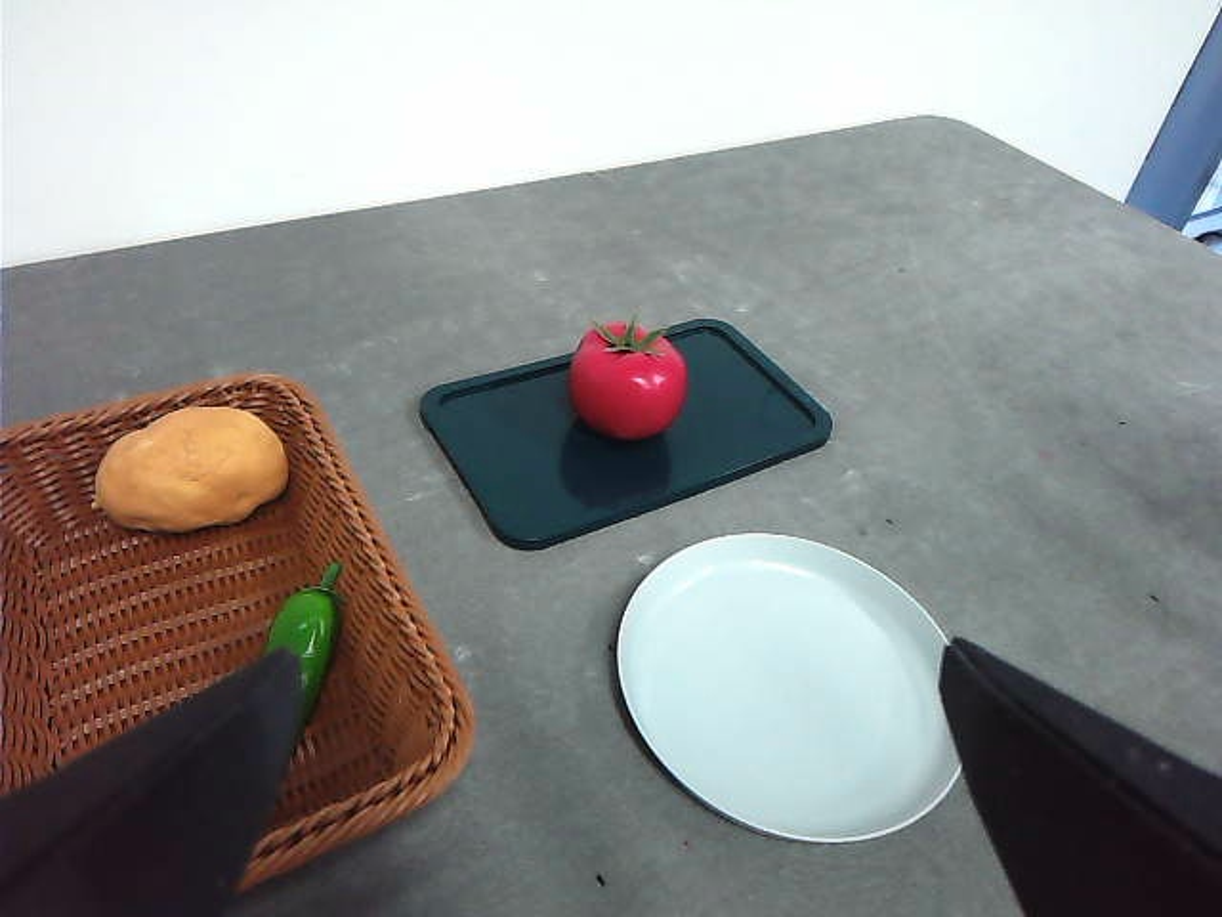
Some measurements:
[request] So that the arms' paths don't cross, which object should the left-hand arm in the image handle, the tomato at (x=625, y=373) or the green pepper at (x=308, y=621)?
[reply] the green pepper
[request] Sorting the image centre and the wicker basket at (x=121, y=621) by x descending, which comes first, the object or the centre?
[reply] the centre
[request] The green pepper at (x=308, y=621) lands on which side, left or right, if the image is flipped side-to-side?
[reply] right
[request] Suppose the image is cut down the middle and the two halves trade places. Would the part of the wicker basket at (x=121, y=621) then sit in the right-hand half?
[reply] yes
